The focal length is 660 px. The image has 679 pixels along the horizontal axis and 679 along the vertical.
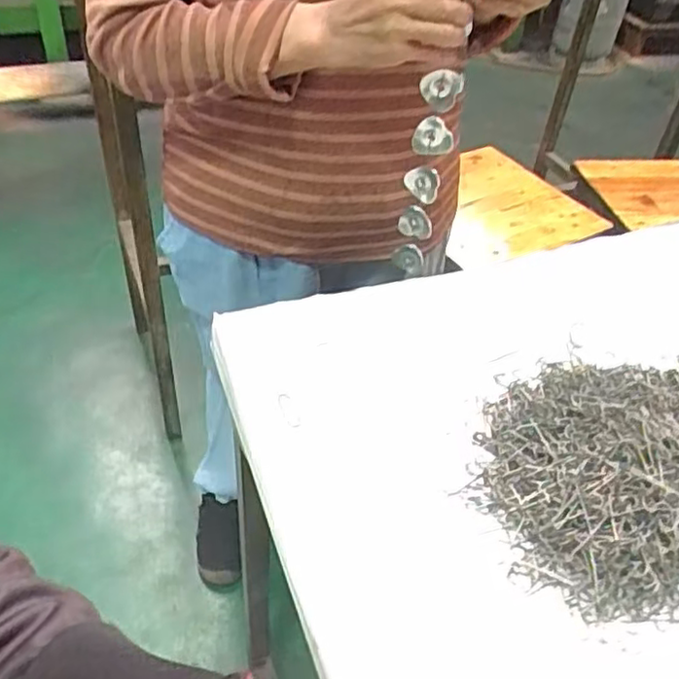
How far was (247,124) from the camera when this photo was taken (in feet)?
2.079

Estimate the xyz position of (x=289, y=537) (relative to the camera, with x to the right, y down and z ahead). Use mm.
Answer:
(-35, 138, 464)

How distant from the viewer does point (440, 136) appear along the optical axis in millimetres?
581

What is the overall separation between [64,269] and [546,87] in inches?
75.70

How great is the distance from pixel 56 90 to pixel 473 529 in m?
2.536

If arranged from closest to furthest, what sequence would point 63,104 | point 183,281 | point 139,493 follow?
point 183,281 → point 139,493 → point 63,104

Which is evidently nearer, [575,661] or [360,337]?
[575,661]

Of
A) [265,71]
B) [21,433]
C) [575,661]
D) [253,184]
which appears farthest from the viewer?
[21,433]

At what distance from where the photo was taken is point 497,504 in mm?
461

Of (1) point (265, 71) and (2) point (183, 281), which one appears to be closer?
(1) point (265, 71)

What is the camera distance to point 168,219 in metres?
0.778

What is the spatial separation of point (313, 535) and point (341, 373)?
0.143m

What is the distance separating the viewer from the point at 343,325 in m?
0.595

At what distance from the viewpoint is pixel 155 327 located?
1.306m

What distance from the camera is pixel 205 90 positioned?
58.2cm

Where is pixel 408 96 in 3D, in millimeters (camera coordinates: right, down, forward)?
(63, -224, 613)

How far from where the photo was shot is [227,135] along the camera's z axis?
65.4 centimetres

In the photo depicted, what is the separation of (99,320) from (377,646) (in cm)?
148.9

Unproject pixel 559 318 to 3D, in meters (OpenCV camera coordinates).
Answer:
(0.203, -0.019, 0.612)

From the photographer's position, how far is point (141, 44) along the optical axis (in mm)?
574

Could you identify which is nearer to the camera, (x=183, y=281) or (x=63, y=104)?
(x=183, y=281)

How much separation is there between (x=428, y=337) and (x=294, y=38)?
10.75 inches

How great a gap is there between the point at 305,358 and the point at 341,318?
60mm
